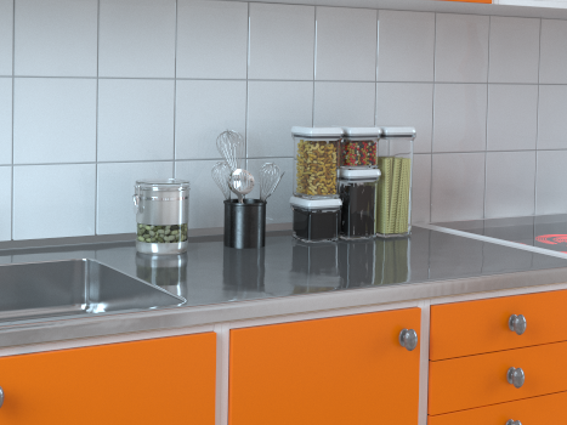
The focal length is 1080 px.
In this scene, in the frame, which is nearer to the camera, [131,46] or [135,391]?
[135,391]

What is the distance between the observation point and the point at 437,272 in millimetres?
2111

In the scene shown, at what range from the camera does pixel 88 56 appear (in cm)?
232

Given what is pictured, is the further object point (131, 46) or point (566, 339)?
point (131, 46)

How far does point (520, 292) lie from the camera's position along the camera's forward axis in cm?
216

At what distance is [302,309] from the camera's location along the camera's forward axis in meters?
1.89

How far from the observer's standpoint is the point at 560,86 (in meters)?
3.05

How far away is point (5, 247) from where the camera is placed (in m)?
2.28

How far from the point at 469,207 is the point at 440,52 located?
43 centimetres

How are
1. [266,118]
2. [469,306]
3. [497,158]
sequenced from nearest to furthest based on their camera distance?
[469,306], [266,118], [497,158]

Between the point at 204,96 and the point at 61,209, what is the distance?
421mm

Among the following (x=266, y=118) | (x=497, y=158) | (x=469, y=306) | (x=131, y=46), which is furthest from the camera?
(x=497, y=158)

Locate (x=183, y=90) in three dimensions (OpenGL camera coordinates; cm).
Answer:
(-23, 28, -245)

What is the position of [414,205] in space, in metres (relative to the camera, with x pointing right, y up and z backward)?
(0.34, 0.02, -2.83)

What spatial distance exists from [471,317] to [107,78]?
94cm

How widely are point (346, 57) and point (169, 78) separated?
49cm

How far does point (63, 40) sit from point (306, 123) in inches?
25.4

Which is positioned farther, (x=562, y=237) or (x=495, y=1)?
(x=562, y=237)

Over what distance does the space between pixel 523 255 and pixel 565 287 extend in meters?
0.13

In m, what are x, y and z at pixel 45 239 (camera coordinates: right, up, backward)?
(-0.51, -0.06, -2.33)

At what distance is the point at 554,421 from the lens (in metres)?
2.23

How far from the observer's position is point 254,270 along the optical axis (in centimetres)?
210

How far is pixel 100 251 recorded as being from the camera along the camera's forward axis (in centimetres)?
227
